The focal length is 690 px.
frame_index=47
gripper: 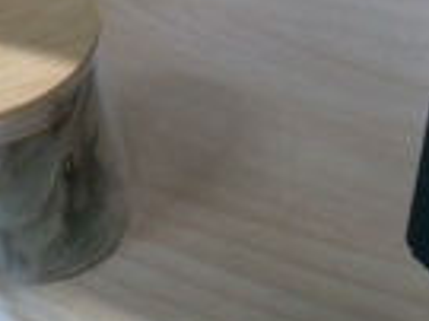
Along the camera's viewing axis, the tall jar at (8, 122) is 17 cm out.
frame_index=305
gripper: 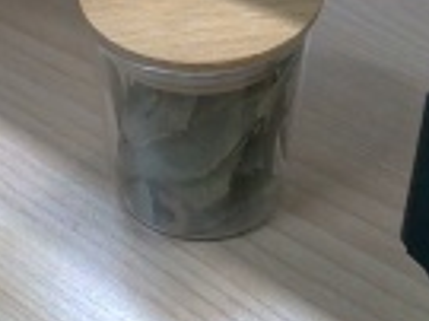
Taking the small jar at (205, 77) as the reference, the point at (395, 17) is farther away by 13 cm.
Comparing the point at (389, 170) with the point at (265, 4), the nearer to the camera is the point at (265, 4).
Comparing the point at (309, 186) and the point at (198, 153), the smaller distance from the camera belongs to the point at (198, 153).
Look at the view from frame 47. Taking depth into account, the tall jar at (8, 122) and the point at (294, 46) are 16 cm apart.
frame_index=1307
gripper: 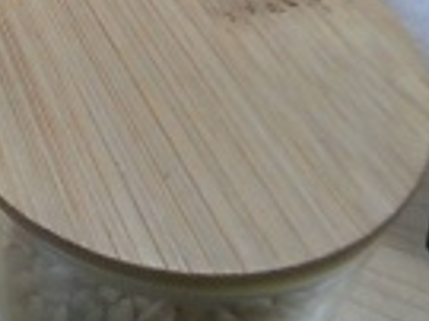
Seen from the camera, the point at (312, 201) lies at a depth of 9 cm.
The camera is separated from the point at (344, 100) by 10 cm.
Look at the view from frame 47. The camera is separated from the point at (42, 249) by 22 cm.
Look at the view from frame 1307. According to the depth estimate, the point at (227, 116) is 9 cm from the camera.
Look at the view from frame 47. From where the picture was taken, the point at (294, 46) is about 30 cm away.
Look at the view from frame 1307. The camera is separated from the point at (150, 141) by 9 cm.
